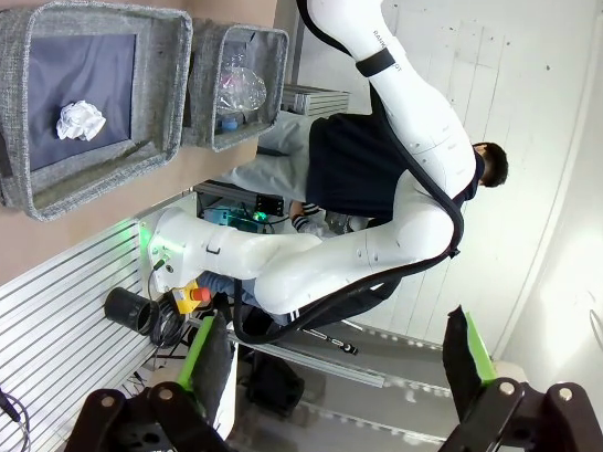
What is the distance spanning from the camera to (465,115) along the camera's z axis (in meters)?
3.167

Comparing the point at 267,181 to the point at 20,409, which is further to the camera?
the point at 267,181

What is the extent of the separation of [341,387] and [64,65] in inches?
141.72

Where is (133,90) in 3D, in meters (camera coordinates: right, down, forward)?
(-0.248, -0.197, 0.528)

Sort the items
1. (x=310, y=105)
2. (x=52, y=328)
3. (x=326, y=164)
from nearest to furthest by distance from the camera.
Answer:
(x=52, y=328), (x=326, y=164), (x=310, y=105)

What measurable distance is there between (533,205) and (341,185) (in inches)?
103.69

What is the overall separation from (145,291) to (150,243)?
0.129 m

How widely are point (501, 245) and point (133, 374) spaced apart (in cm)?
347.1

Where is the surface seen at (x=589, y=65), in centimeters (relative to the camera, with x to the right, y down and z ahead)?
(248.7, -138.4, 263.2)

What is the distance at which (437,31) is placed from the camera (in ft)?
9.745

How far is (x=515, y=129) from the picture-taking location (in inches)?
121.34

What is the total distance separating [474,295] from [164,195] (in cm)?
374.9

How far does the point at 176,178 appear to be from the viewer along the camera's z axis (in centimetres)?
71.7

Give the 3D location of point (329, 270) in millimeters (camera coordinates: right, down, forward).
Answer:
(54, 84, 760)

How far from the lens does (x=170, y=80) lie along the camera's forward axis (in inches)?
21.22

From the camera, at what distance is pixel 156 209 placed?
2.956 feet

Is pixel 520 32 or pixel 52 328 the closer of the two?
pixel 52 328

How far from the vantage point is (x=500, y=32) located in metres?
2.813

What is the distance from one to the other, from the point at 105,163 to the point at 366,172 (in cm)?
111.3

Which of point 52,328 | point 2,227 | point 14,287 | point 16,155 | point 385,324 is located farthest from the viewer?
point 385,324

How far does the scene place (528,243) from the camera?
3.406 metres

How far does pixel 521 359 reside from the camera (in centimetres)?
315.9

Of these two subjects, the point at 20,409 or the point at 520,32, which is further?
the point at 520,32
